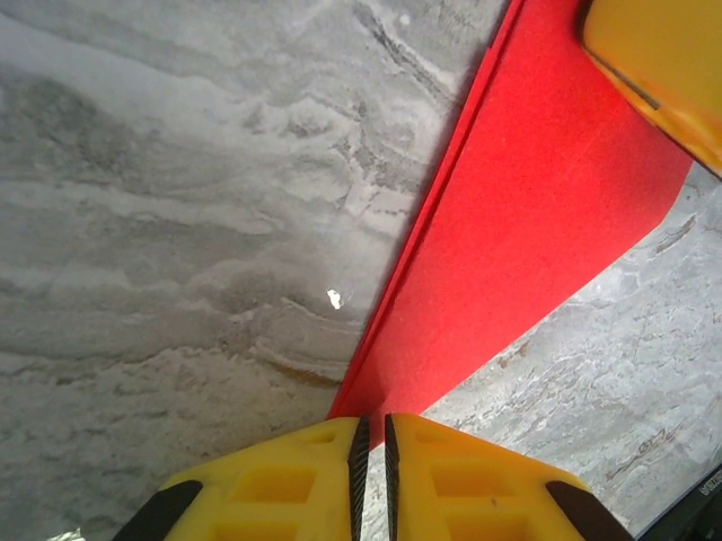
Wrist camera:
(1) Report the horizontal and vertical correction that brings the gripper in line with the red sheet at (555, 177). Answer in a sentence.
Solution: 41 mm to the right and 48 mm up should do it.
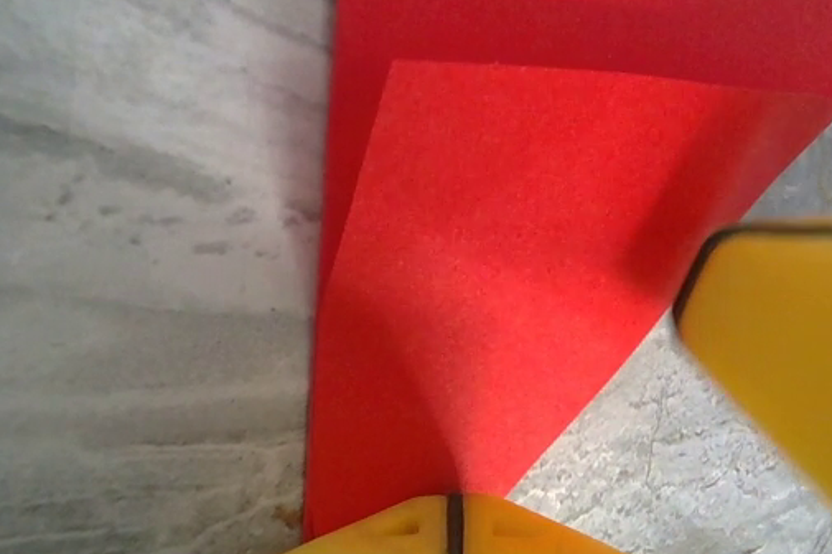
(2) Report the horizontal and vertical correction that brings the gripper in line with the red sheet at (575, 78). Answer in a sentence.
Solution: 16 mm to the right and 60 mm up should do it.
